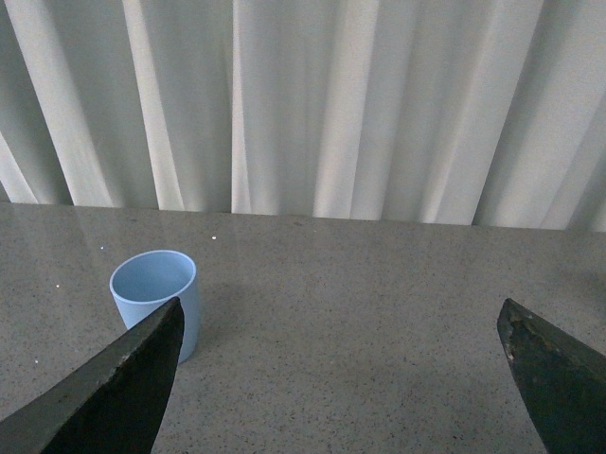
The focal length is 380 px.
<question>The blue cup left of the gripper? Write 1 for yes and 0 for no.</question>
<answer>1</answer>
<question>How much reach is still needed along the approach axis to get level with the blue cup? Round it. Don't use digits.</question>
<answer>twenty-five centimetres</answer>
